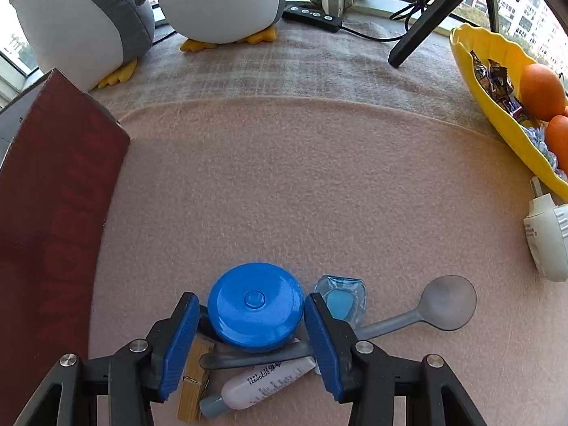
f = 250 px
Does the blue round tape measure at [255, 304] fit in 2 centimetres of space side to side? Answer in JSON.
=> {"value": false}
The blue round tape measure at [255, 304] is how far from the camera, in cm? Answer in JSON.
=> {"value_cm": 11.6}
